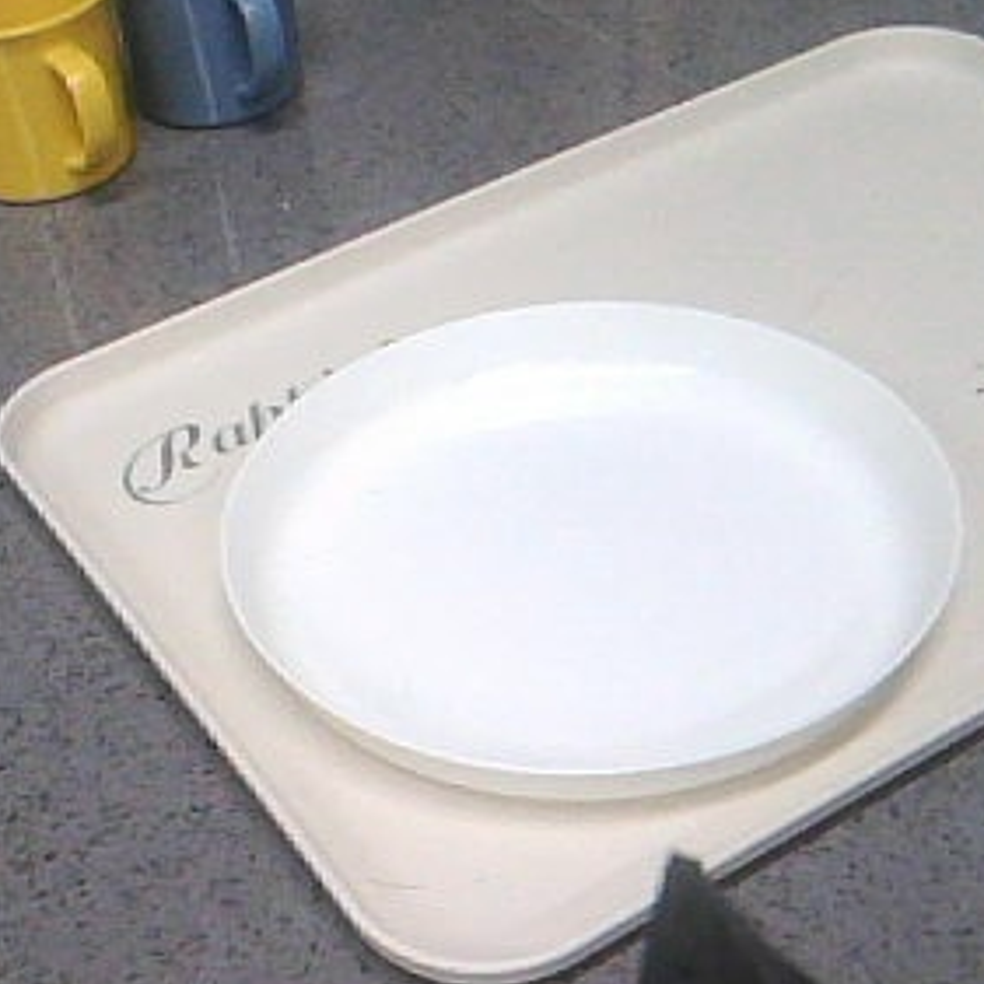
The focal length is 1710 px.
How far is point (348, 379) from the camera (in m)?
0.49
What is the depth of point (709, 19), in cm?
66.4
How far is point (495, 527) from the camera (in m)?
0.46
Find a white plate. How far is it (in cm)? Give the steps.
Position in the image: (597, 548)
Opposite edges: (222, 549), (957, 549)
Span in the image = 957 − 222 = 735 px
Real span ≈ 18.1 cm
Distance from the camera = focal length × real span ÷ span in the image = 1710 × 18.1 ÷ 735 = 42.1 cm
